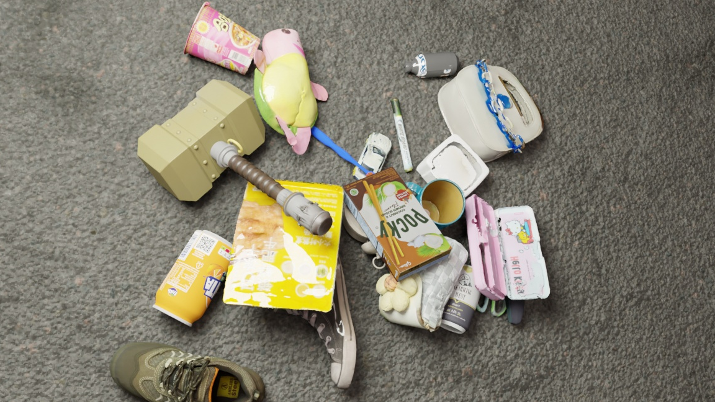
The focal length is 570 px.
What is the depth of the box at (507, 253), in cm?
103.7
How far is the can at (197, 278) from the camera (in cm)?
90.9
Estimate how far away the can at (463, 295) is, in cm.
102.8
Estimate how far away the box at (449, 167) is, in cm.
107.1
